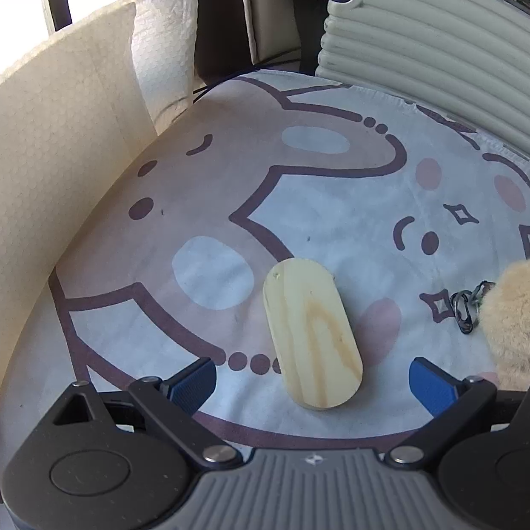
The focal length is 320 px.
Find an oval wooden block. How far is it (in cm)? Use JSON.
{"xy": [319, 360], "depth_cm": 17.3}
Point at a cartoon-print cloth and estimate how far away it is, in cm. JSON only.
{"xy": [411, 204], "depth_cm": 26.0}
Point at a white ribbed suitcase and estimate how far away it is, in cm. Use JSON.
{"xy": [437, 41], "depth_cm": 25.0}
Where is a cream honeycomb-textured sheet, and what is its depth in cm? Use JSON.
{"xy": [69, 116], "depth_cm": 17.2}
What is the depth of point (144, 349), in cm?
18.5
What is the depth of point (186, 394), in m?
0.109
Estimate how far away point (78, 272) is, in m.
0.206
